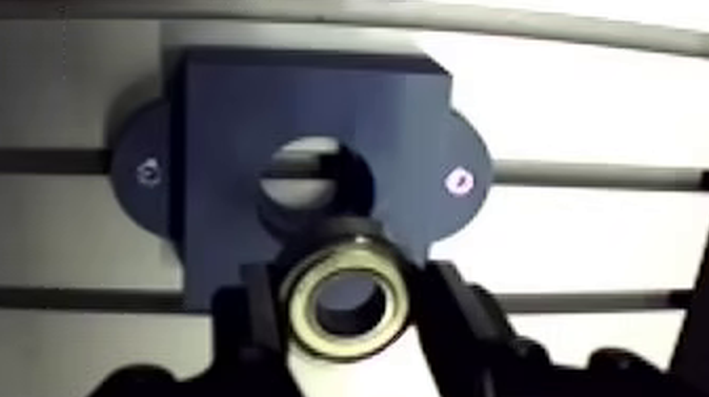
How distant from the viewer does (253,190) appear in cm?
22.8

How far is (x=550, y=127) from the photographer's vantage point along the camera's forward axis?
26.4 cm

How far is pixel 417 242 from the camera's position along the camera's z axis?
0.799ft

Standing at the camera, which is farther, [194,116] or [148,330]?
[148,330]

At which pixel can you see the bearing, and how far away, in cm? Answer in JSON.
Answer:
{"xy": [346, 299], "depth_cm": 18.8}

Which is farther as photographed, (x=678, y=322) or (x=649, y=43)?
(x=678, y=322)

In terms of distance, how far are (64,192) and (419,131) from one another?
0.112m

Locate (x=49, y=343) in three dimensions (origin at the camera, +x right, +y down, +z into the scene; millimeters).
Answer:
(-105, 51, 263)

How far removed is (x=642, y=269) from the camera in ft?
0.965

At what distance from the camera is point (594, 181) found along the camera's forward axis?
0.922ft

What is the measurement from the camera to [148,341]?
26.9 cm

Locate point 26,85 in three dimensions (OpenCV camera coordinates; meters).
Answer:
(-0.098, -0.035, 0.227)

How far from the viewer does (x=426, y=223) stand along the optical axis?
0.792 ft

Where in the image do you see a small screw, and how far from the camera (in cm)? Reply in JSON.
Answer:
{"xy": [459, 179], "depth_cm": 25.5}

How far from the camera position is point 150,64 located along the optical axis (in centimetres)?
23.2

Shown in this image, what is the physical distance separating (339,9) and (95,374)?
0.496 feet

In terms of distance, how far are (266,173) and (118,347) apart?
81 millimetres

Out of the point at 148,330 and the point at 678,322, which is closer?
the point at 148,330

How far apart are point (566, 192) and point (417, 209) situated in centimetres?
6.7

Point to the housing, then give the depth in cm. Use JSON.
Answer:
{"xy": [236, 127], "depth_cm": 22.0}
